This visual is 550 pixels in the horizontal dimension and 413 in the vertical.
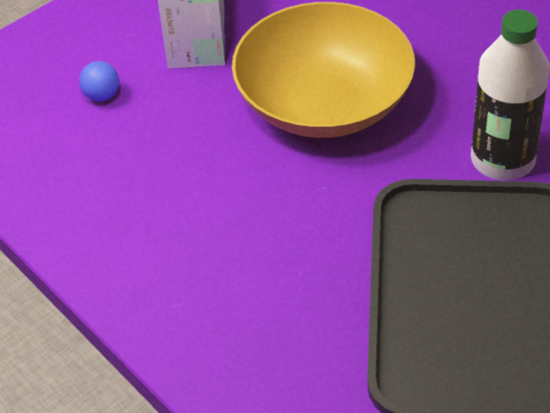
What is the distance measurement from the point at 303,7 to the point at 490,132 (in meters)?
0.252

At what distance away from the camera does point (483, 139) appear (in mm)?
1212

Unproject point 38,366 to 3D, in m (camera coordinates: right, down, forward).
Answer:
(-0.390, 0.263, 2.181)

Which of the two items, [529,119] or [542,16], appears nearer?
[529,119]

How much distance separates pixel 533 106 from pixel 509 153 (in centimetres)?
5.8

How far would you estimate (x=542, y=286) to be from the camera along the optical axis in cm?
114.9

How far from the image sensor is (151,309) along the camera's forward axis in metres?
1.156

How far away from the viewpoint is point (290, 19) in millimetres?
1336

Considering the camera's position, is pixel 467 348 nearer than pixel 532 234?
Yes

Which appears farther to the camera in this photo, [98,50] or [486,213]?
[98,50]

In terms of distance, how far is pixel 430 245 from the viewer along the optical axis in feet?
3.887

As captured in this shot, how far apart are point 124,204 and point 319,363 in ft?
0.843

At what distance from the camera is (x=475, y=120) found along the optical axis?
3.981ft

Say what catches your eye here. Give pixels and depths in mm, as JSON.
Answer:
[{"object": "bottle", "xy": [510, 100], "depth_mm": 1158}, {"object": "bowl", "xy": [323, 68], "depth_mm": 1340}]

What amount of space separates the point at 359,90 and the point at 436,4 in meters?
0.157

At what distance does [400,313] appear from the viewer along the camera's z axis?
1137mm

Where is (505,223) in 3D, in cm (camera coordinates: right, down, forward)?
(20.9, 1.5, 119.8)

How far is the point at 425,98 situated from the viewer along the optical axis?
4.305 ft
